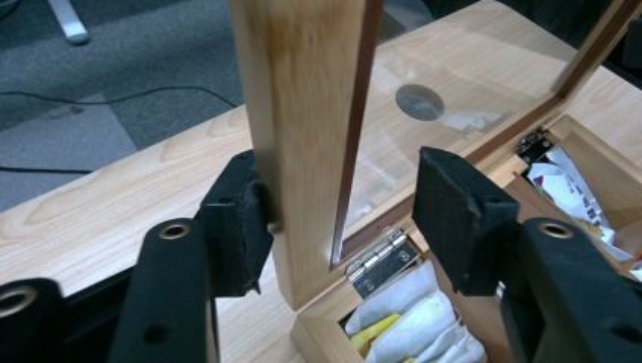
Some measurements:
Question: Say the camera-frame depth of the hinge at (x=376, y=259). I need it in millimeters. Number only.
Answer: 155

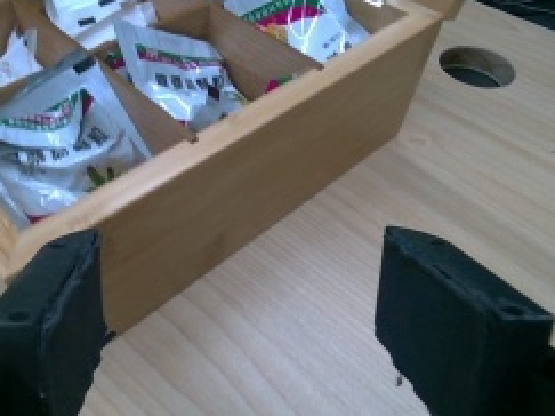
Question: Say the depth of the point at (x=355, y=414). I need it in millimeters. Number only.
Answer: 196

